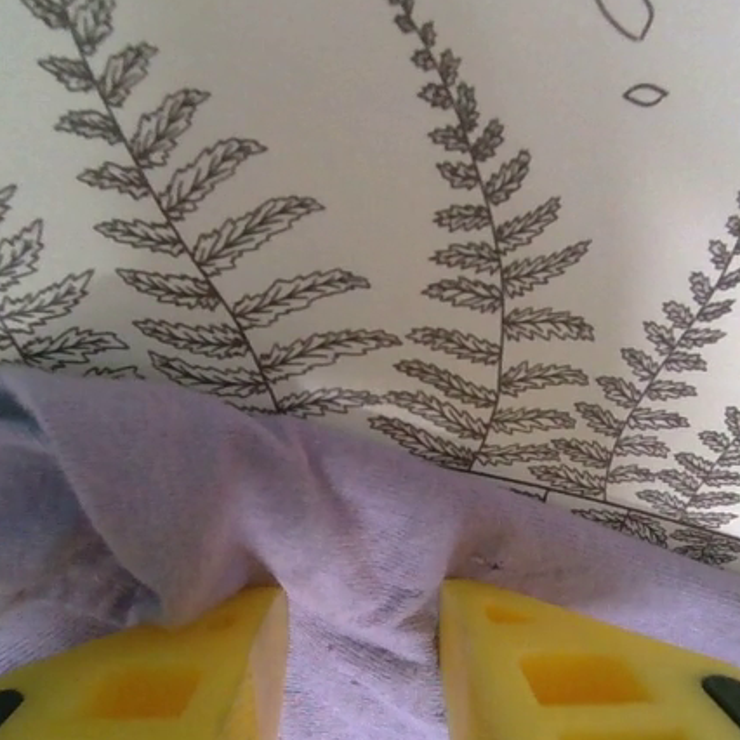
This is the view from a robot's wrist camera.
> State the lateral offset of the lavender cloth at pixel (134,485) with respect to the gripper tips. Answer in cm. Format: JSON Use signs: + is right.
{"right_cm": -2.4}
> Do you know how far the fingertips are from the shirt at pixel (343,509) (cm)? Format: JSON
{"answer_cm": 2.1}
